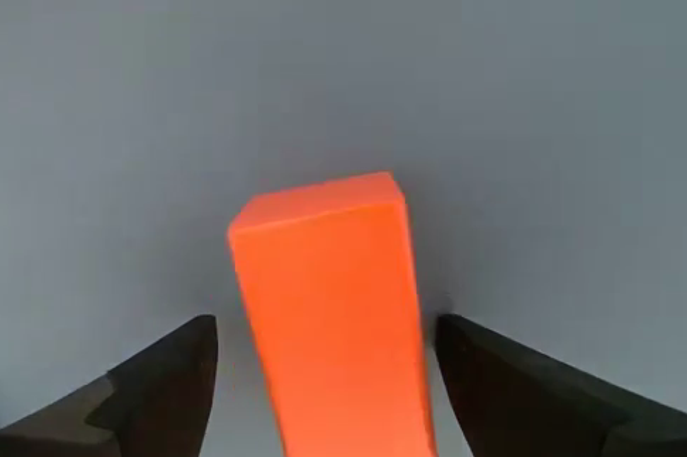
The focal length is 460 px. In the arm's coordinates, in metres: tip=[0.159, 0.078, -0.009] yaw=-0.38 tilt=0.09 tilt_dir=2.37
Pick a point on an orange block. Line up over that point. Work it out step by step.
Orange block: at (339, 333)
Spot straight below the gripper: (326, 338)
Offset right in the picture ~ 0.002 m
Offset up in the picture ~ 0.013 m
Picture right, in the arm's axes = (cos(yaw), sin(yaw)) = (cos(-0.38), sin(-0.38)) = (0.929, -0.371)
Picture up, in the arm's axes = (-sin(yaw), cos(yaw)) = (0.371, 0.929)
Move = offset right * picture right + offset up * picture up = 0.002 * (0.929, -0.371) + 0.013 * (0.371, 0.929) = (0.007, 0.011) m
New position = tip + move = (0.159, 0.078) + (0.007, 0.011) = (0.166, 0.089) m
Length of the move = sqrt(0.007**2 + 0.011**2) = 0.013 m
Lined up before moving (within 0.02 m)? 0.013 < 0.02, so yes
